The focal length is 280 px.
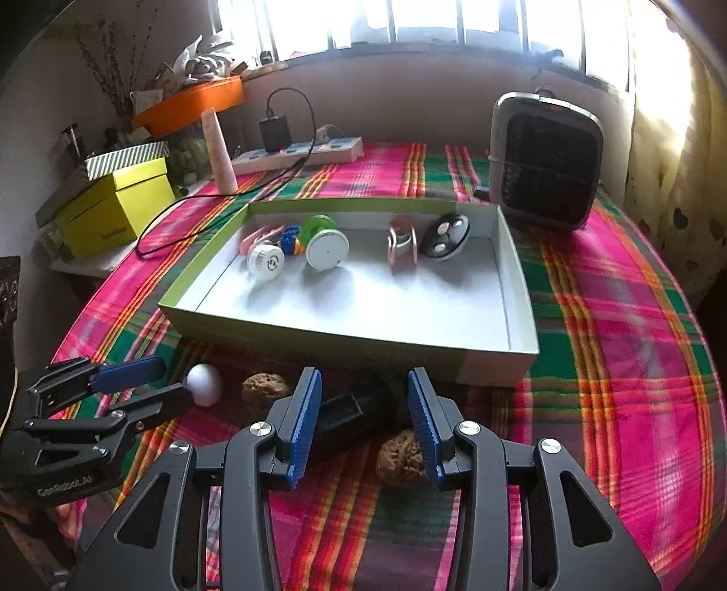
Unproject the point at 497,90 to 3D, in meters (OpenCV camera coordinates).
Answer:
(0.272, -0.429, 0.386)

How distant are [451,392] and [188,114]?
24.98 inches

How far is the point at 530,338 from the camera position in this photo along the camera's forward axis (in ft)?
0.40

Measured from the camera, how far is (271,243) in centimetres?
24.1

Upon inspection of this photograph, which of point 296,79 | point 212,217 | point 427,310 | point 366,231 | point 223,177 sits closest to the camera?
point 427,310

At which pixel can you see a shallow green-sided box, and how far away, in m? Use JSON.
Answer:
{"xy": [346, 339], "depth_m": 0.134}

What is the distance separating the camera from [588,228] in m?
0.24

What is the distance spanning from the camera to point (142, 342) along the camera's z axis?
19.4 centimetres

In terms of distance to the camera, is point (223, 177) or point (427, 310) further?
point (223, 177)

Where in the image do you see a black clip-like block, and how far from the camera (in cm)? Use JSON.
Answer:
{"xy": [350, 409], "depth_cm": 12.1}

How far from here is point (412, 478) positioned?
0.10 m

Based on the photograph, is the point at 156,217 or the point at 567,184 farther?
the point at 156,217

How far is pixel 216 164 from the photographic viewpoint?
13.67 inches

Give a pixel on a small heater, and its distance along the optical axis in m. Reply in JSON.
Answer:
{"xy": [545, 168], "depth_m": 0.195}

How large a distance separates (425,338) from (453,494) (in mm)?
93

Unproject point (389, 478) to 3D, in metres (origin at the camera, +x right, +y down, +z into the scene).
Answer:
(0.012, 0.074, 0.102)

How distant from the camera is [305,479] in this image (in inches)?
4.67

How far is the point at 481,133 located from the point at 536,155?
35.9 centimetres

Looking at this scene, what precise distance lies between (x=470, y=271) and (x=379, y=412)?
134mm

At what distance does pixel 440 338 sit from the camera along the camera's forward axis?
0.17 meters
